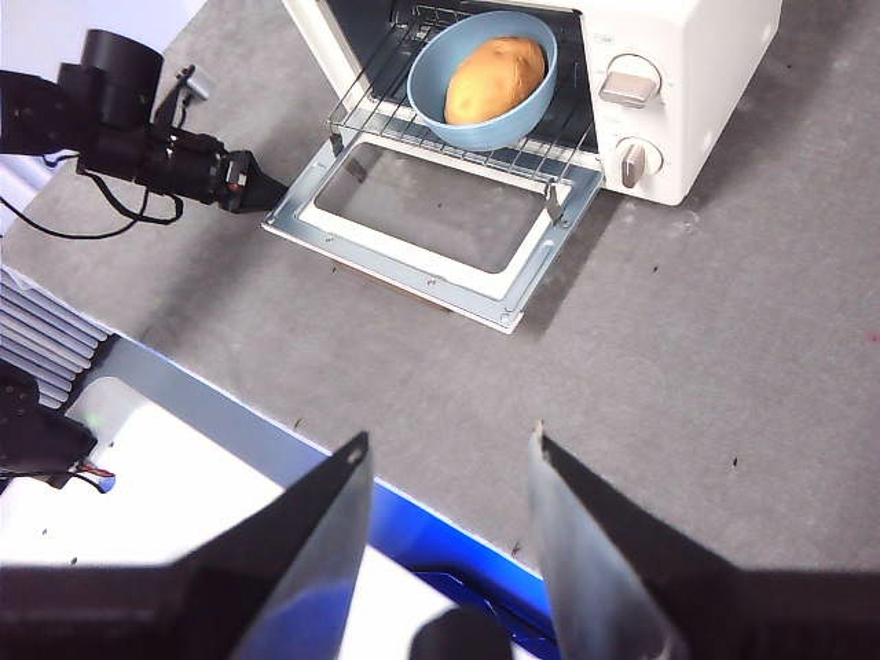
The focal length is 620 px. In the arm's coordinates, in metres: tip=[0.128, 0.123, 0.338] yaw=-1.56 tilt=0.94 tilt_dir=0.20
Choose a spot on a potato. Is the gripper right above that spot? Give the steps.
Potato: at (498, 79)
Spot straight below the gripper: (572, 623)
Offset right in the image ~ -0.010 m
Offset up in the image ~ 0.352 m
Image right, in the arm's axes = (cos(yaw), sin(yaw)) = (cos(-1.56), sin(-1.56)) = (0.011, -1.000)
Image up, in the arm's axes = (-sin(yaw), cos(yaw)) = (1.000, 0.011)
Move = offset right * image right + offset up * image up = -0.010 * (0.011, -1.000) + 0.352 * (1.000, 0.011) = (0.352, 0.014) m
Goal = tip + move = (0.128, 0.123) + (0.352, 0.014) = (0.480, 0.137) m
Length of the move = sqrt(0.352**2 + 0.014**2) = 0.352 m
Lined up (within 0.02 m)? 0.352 >= 0.02, so no
